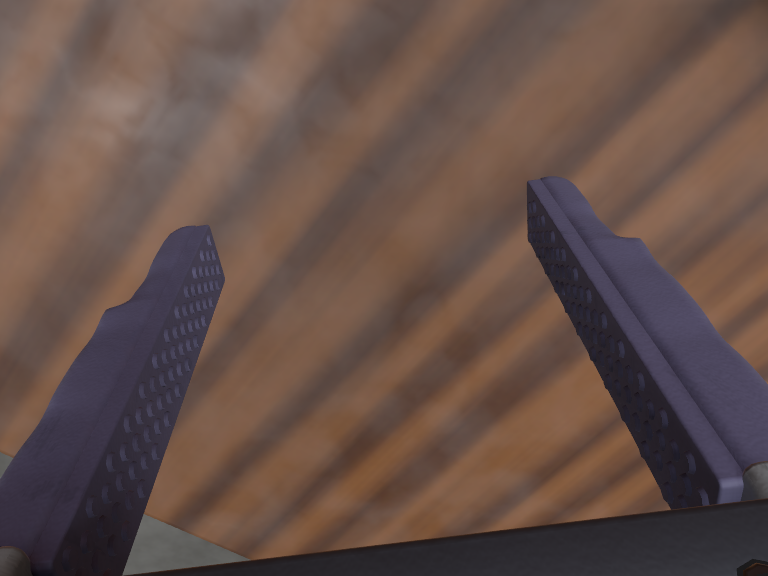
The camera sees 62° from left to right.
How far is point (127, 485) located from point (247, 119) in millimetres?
210

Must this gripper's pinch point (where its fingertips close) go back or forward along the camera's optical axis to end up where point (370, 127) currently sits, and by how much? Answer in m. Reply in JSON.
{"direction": "forward", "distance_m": 0.117}

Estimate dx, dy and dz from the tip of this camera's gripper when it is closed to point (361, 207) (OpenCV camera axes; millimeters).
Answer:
(-7, -23, 136)

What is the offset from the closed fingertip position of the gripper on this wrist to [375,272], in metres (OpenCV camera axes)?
(-0.001, 0.007, 0.154)

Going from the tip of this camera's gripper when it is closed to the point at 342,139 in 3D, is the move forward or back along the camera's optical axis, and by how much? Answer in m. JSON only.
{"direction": "forward", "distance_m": 0.119}

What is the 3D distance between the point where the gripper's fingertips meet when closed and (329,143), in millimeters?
132

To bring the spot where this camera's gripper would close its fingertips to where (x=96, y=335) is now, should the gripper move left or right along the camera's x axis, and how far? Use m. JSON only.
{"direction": "left", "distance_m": 0.052}

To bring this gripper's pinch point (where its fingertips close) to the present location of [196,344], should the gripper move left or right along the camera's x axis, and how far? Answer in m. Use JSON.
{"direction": "left", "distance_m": 0.038}

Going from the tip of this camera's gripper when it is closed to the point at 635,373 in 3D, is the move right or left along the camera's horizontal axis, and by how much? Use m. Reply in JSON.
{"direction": "right", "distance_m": 0.042}

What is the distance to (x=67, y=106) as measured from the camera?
0.903 ft

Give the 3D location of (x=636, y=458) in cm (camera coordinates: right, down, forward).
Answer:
(15.5, 10.5, 39.5)

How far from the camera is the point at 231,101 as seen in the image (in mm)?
277

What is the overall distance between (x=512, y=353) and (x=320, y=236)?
0.408ft

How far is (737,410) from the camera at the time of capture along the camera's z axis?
84mm

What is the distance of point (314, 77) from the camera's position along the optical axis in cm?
27.3

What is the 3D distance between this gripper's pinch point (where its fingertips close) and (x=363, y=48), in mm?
131

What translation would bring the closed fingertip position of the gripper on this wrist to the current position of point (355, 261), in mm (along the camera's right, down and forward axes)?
(-11, 2, 151)

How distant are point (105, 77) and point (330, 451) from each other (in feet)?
0.767

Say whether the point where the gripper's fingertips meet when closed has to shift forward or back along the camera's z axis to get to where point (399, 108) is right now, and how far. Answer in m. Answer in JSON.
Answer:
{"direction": "forward", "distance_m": 0.113}

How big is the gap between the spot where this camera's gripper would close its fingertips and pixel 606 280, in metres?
0.068
